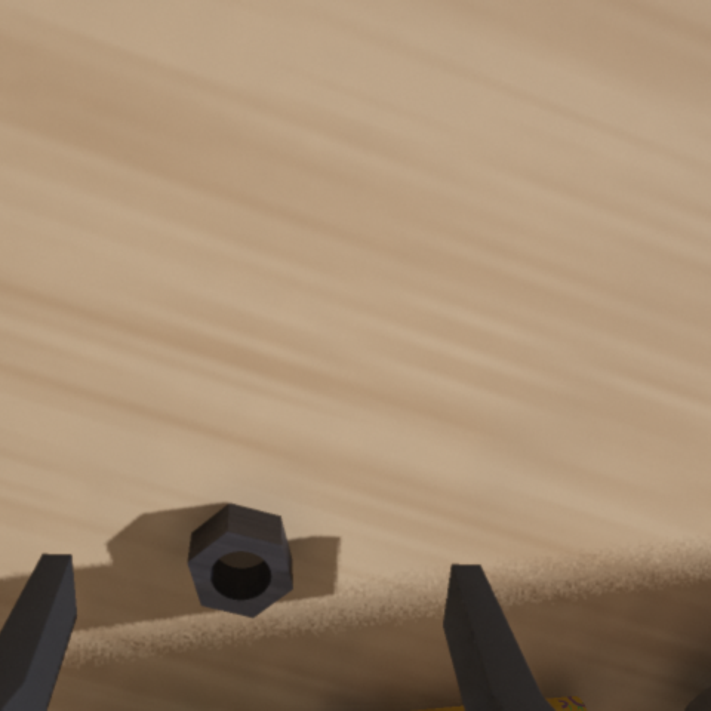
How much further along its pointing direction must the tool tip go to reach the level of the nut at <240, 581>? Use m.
0.008 metres

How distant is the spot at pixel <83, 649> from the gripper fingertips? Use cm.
4.3 centimetres

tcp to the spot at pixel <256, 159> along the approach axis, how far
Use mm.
11 millimetres

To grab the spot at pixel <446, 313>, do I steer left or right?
right

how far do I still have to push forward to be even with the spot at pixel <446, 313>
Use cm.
1.2 centimetres

